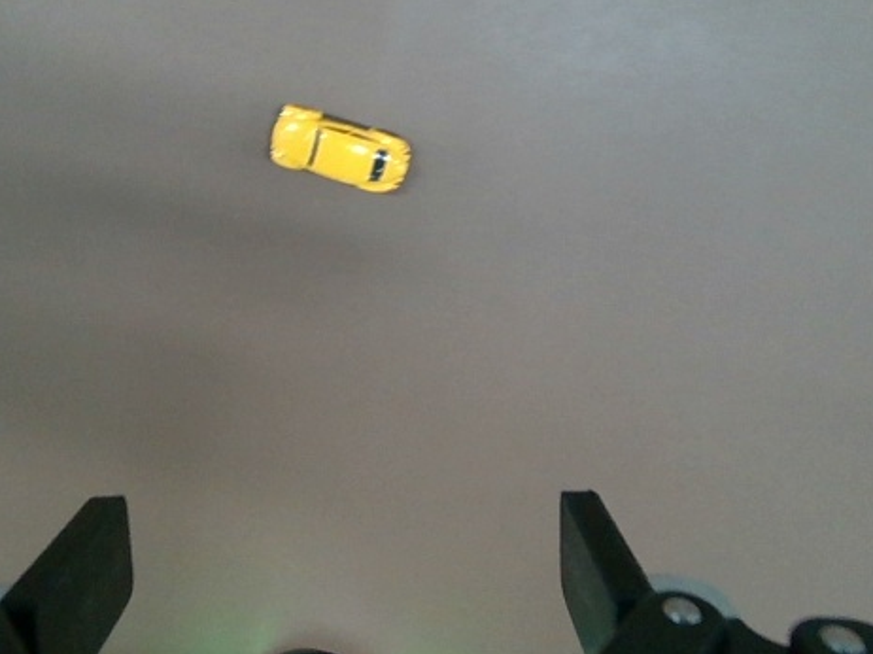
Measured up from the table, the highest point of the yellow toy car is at 4cm.
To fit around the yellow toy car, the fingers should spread 5cm.
